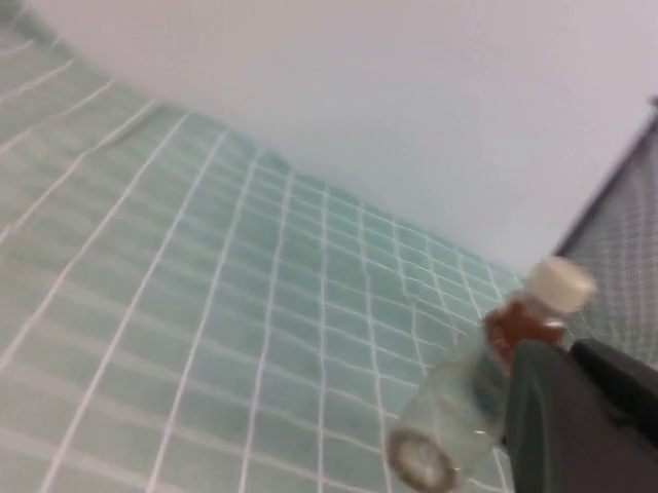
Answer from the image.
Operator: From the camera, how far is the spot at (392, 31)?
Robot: 69.3 centimetres
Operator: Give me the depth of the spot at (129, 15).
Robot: 68.1 centimetres
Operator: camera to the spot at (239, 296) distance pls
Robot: 47.3 centimetres
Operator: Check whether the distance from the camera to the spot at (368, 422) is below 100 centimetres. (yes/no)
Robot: yes
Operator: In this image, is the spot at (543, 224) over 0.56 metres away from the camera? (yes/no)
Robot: yes
